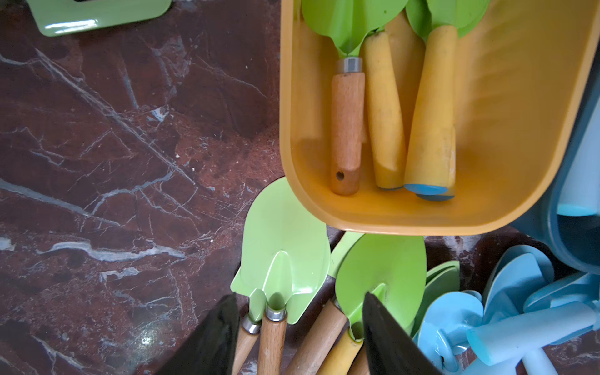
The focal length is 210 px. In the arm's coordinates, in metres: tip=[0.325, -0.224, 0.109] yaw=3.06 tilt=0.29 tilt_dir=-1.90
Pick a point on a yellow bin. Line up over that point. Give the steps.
Yellow bin: at (526, 53)
Going straight down, the gripper lands at: (291, 225)
Offset right in the image ≈ 0.157 m
Offset up in the image ≈ 0.121 m
Image right, in the arm's axes = (cos(yaw), sin(yaw)) = (cos(3.06), sin(3.06)) = (-0.997, 0.082)
Image up, in the arm's axes = (-sin(yaw), cos(yaw)) = (-0.082, -0.997)
Move = offset right × image right + offset up × image up = 0.157 × (-0.997, 0.082) + 0.121 × (-0.082, -0.997) = (-0.166, -0.108) m
New position = tip + move = (0.325, -0.224) + (-0.166, -0.108) = (0.159, -0.332) m
Length of the move = √((-0.166)² + (-0.108)²) = 0.198 m
Lined up already (within 0.02 m)? 0.198 ≥ 0.02, so no
